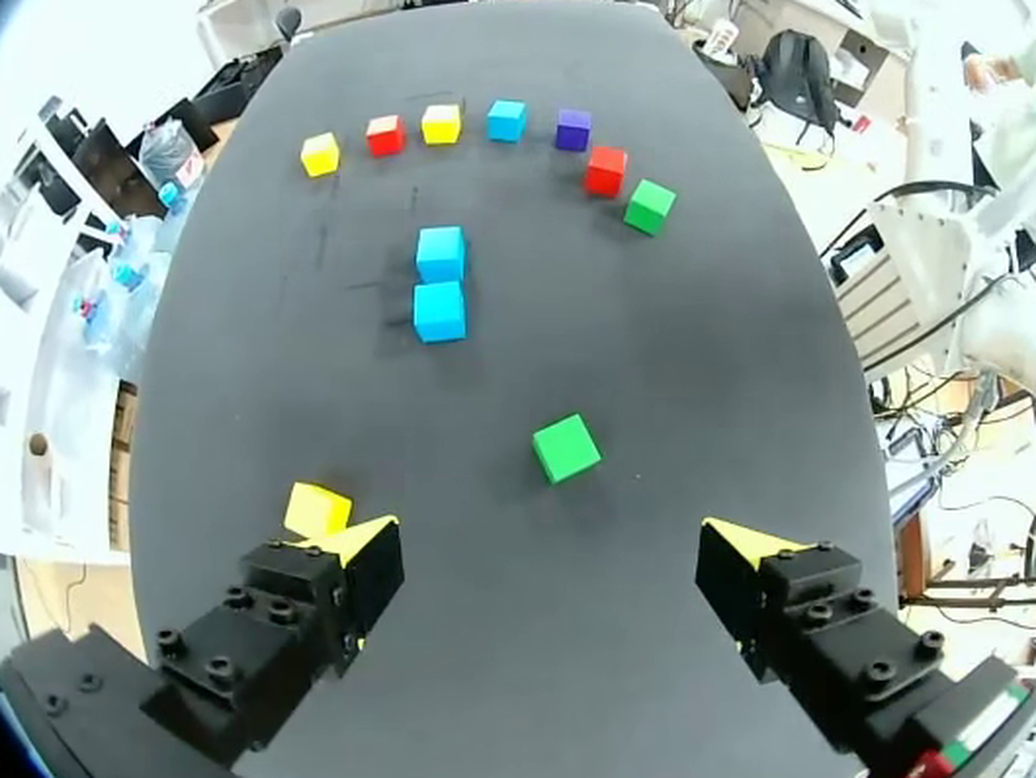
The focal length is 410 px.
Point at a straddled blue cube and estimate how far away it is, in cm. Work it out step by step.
Position in the image: (436, 302)
Endpoints: (436, 285), (441, 341)
Size in the image = √((441 - 436)² + (341 - 285)²) = 56 px
True size ≈ 3.8 cm
Distance = focal length · true size / size in the image = 410 · 3.8 / 56 = 27.8 cm
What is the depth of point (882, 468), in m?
0.263
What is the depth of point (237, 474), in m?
0.237
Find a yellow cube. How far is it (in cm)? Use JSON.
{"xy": [319, 155], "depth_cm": 31.4}
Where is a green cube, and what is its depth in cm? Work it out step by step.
Position in the image: (565, 448)
Endpoints: (539, 461), (588, 436)
Size in the image = √((588 - 539)² + (461 - 436)²) = 55 px
True size ≈ 3.1 cm
Distance = focal length · true size / size in the image = 410 · 3.1 / 55 = 23.1 cm
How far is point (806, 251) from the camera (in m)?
0.335
